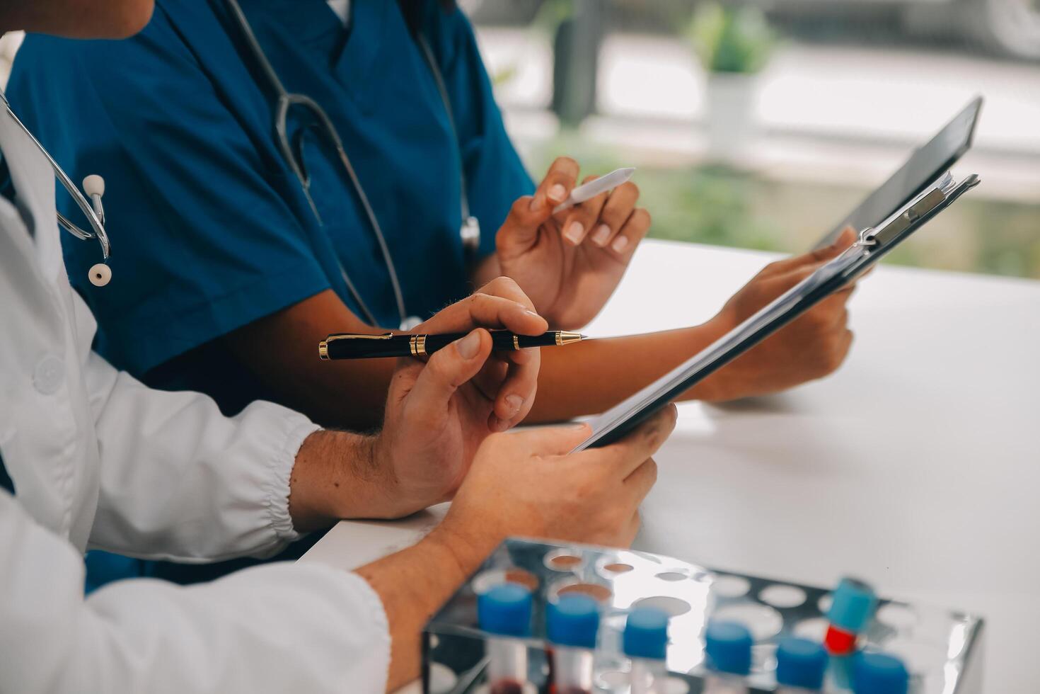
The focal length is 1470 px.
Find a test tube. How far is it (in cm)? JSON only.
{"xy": [849, 615], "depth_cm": 59.2}
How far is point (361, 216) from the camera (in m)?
1.049
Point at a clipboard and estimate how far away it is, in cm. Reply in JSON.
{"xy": [781, 309], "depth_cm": 70.5}
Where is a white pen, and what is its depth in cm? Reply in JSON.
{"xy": [595, 188], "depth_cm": 97.6}
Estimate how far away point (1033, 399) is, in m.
1.022
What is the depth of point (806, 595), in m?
0.624
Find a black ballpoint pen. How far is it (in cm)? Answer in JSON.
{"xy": [429, 343], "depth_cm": 81.9}
